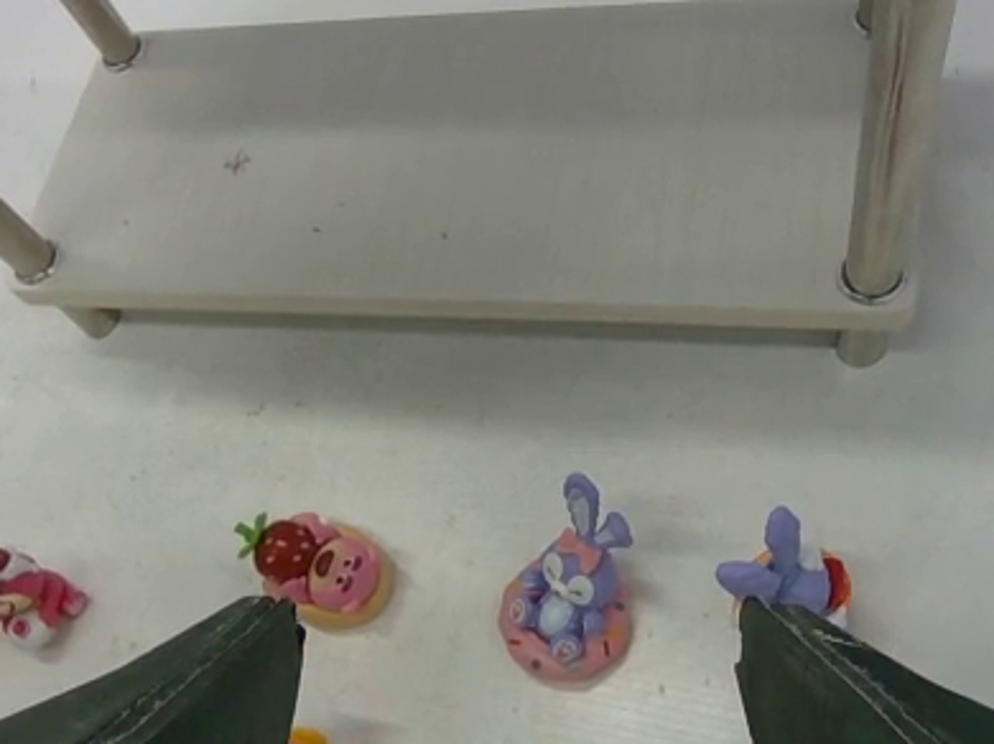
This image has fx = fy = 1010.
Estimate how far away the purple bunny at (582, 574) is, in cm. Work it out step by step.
True span ≈ 3.7 cm
Endpoints: (544, 555), (617, 591)
Span in pixels = √((617 - 544)² + (591 - 555)²) = 81 px
Distance from the camera = focal length × true span / span in pixels = 1010 × 3.7 / 81 = 46.1 cm
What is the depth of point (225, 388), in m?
0.593
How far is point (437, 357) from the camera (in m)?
0.569
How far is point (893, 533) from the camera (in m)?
0.473
